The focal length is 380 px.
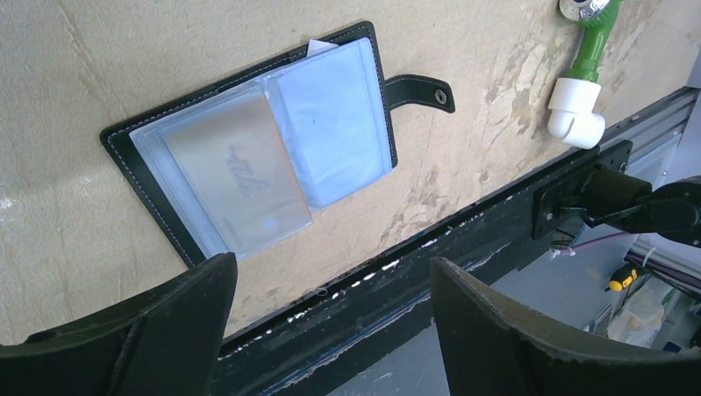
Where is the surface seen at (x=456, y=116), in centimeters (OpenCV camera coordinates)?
(8.6, -6.6, 30.7)

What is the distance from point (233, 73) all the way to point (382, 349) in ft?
0.957

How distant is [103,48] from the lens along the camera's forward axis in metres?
0.163

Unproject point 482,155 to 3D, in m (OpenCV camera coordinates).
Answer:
(0.121, -0.039, 0.349)

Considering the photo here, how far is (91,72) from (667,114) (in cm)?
70.3

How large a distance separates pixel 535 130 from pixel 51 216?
394 mm

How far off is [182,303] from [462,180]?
29.2cm

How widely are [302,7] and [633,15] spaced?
1.278ft

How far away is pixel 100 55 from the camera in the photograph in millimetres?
164

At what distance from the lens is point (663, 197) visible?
37.9 cm

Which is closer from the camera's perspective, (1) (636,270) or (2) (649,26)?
(2) (649,26)

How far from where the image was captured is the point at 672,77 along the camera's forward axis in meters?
0.525

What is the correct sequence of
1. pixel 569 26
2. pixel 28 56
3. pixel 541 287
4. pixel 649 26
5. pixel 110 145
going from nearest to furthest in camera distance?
pixel 28 56 → pixel 110 145 → pixel 569 26 → pixel 649 26 → pixel 541 287

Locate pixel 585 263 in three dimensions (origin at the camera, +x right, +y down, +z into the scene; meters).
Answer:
(0.378, 0.106, 0.607)

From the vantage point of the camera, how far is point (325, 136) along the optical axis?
234 millimetres

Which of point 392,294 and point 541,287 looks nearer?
point 392,294

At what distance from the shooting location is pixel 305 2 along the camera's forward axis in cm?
20.4

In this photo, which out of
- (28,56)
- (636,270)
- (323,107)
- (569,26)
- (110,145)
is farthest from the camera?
(636,270)

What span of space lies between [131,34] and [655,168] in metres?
0.739

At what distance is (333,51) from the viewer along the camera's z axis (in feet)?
0.700

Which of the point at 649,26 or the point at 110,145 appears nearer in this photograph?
the point at 110,145

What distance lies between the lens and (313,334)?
1.031ft

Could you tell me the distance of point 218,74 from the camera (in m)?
0.194
